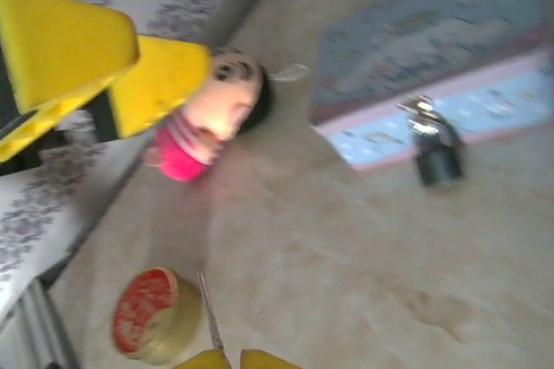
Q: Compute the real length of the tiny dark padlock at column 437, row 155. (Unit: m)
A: 0.070 m
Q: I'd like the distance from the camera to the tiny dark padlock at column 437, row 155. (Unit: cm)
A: 33.9 cm
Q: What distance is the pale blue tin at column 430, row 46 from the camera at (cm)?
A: 33.2 cm
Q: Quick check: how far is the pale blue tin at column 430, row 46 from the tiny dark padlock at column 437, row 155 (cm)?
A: 8.2 cm
